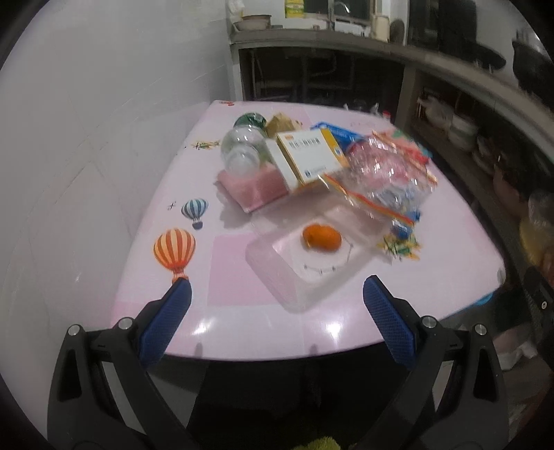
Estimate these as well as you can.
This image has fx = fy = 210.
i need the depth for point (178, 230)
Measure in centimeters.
27.3 centimeters

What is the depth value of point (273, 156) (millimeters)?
238 millimeters

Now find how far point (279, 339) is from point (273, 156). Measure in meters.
0.196 meters

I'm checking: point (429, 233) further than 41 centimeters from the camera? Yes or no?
no

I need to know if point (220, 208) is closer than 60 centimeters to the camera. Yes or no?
yes

